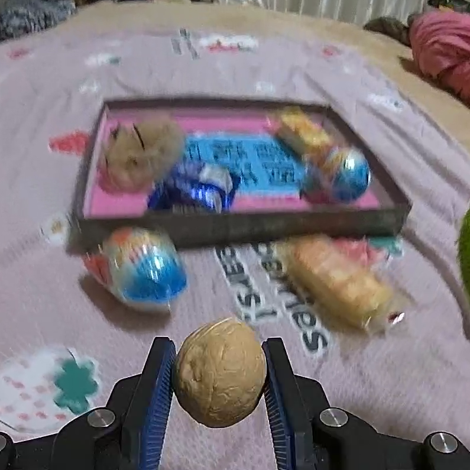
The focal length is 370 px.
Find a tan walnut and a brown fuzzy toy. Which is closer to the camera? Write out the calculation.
Tan walnut: at (219, 372), depth ≈ 9.8 cm
Brown fuzzy toy: at (139, 154), depth ≈ 33.1 cm
Comparison: 9.8 < 33.1
Closer to the camera: tan walnut
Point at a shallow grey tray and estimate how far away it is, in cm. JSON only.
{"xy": [227, 227], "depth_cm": 29.6}
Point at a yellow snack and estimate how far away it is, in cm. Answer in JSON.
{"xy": [304, 133], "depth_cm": 40.1}
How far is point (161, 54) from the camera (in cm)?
63.9
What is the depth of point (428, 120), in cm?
55.7
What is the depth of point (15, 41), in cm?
71.8
